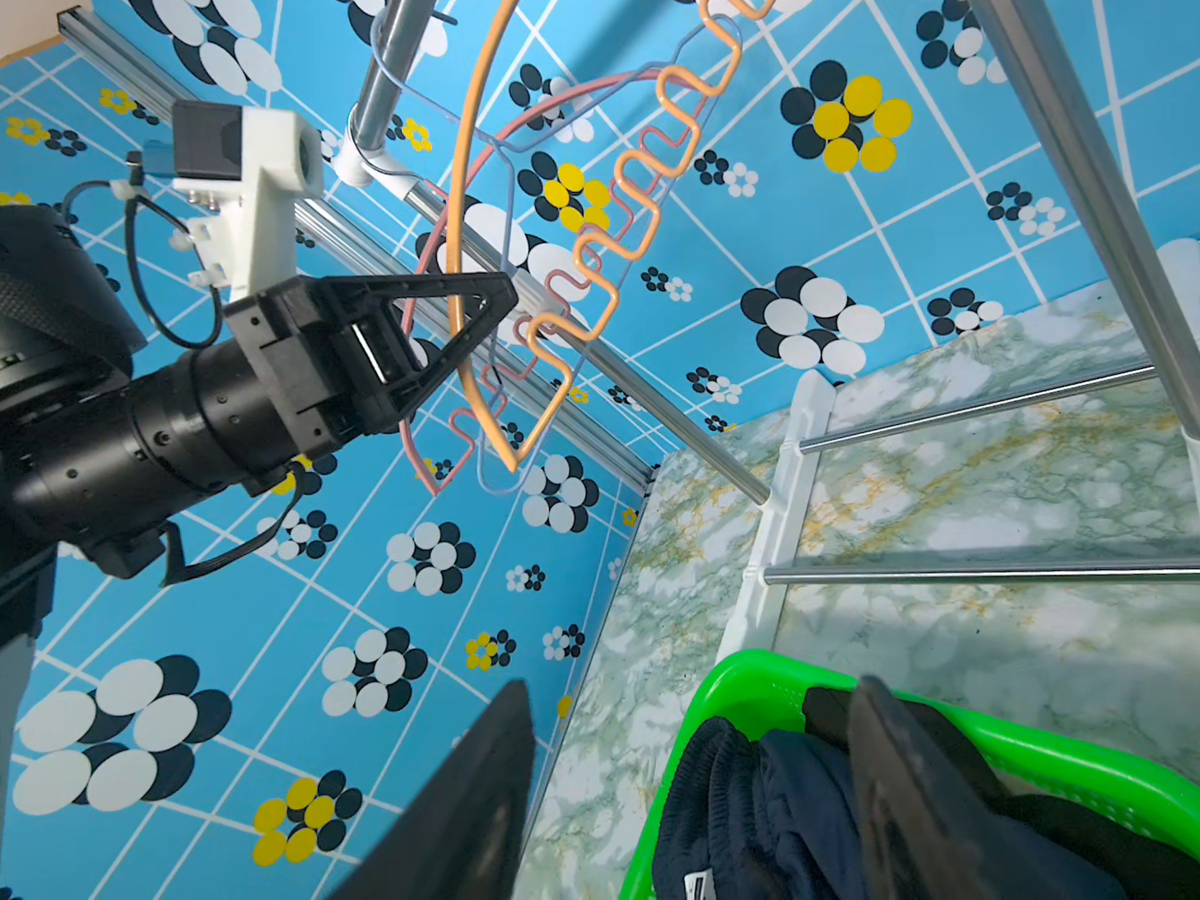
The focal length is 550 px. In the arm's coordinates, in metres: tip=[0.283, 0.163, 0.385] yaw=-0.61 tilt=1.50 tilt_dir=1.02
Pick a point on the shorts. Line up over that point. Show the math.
Shorts: pixel (760, 802)
Going straight down, the gripper lands: below the picture
Gap right in the picture ~ -0.160 m
Gap up in the picture ~ 0.117 m
Picture right, in the arm's axes = (cos(yaw), sin(yaw)) = (cos(-0.61), sin(-0.61)) = (0.820, -0.573)
Picture up, in the arm's axes = (-sin(yaw), cos(yaw)) = (0.573, 0.820)
Move = gap right * picture right + gap up * picture up = -0.160 * (0.820, -0.573) + 0.117 * (0.573, 0.820) = (-0.064, 0.188) m
Target = tip + move = (0.283, 0.163) + (-0.064, 0.188) = (0.219, 0.351) m
Length of the move = sqrt((-0.064)**2 + 0.188**2) = 0.199 m
Lined up to begin with (within 0.02 m)? 0.199 >= 0.02, so no
